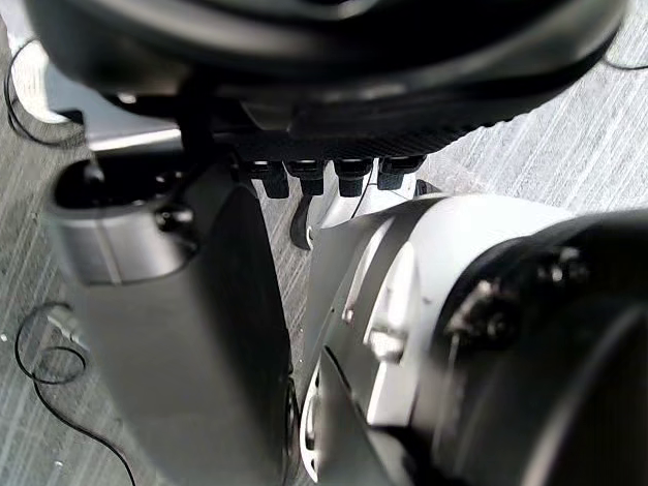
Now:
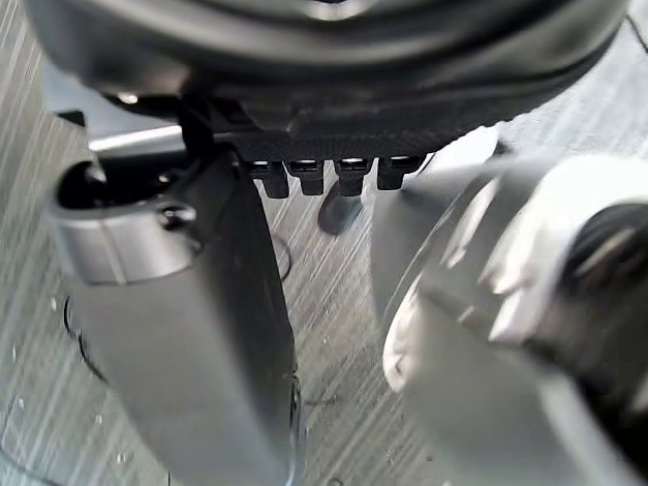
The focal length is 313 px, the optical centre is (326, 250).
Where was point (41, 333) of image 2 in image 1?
out of view
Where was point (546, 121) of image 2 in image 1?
[497, 146]
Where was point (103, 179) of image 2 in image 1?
on the gripper
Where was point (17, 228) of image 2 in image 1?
out of view
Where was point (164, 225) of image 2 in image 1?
on the gripper
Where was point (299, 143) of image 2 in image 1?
on the gripper
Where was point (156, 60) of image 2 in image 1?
on the gripper
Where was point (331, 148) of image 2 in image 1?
on the gripper
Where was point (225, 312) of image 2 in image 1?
on the gripper
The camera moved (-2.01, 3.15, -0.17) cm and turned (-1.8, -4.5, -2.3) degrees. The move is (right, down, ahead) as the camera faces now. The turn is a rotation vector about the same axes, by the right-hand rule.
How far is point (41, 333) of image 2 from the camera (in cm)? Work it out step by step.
In image 1: out of view, so can't triangulate
Depth by eye: about 71.5 cm
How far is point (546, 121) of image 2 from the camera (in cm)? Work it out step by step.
In image 1: (497, 146)
Lens distortion: small
With the camera's turn undone = (497, 146) rotated by (1.8, 4.5, 2.3) degrees = (537, 137)
Disparity in y = 137 - 121 = 16 px
Pixels from centre = 137 - 250 = -113 px
Depth = (focal length * move down - pixels from centre * move ahead) / disparity = (313 * 3.15 - (-113) * (-0.17)) / 16 = (985.95 - 19.21) / 16 = 966.74 / 16 = 60.4 cm
